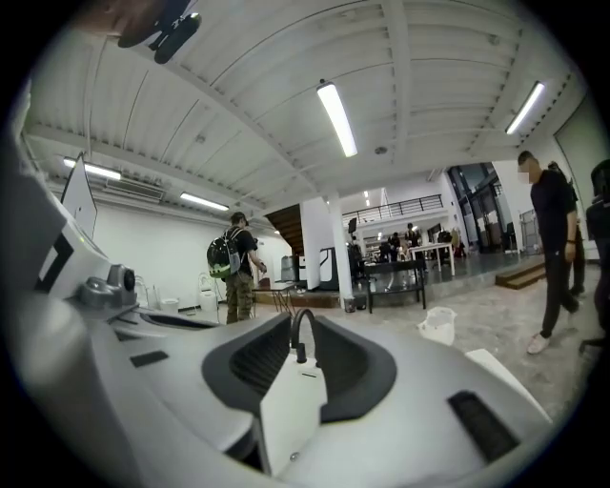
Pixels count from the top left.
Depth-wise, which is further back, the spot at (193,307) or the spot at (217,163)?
The spot at (193,307).
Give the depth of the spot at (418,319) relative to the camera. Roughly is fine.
5 ft.
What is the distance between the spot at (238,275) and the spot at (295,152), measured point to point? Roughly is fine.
7 ft.
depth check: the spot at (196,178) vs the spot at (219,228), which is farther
The spot at (219,228).
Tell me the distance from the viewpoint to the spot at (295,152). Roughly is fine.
7 ft.
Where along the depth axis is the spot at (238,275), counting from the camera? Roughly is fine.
5 ft.
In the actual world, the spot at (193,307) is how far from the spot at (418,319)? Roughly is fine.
16 ft.
